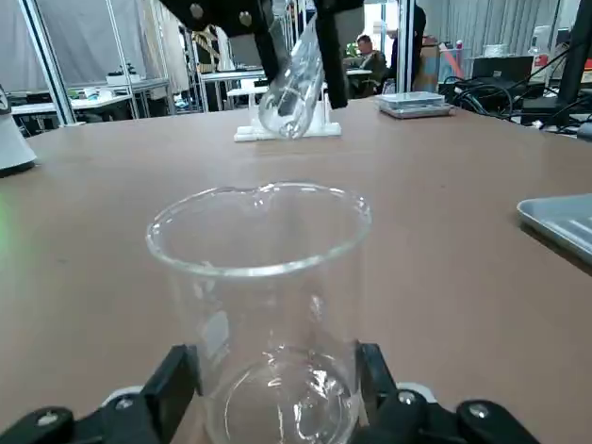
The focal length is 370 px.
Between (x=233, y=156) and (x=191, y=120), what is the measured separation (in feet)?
1.85

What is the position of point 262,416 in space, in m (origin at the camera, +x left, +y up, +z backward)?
(0.015, -0.086, -0.159)

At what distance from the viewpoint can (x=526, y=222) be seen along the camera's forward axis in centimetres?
31.0

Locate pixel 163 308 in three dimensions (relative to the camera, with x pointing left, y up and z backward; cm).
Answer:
(8.9, -5.9, -24.6)

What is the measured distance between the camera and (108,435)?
8.6 cm

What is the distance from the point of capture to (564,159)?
18.97 inches

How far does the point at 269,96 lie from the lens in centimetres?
29.3

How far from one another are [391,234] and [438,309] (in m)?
0.11

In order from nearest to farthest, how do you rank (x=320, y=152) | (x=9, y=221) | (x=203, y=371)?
1. (x=203, y=371)
2. (x=9, y=221)
3. (x=320, y=152)

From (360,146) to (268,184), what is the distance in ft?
0.76

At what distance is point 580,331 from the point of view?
197 mm

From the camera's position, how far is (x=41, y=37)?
1.18 m

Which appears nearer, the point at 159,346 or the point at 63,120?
the point at 159,346

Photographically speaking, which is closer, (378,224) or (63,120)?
(378,224)

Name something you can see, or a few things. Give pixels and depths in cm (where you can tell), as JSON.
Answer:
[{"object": "test tube", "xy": [293, 86], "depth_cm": 28.3}, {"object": "beaker", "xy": [264, 308]}]

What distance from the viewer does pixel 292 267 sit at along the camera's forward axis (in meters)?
0.15

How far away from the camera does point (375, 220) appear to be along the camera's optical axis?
1.151 feet

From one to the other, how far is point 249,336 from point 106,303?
153 mm
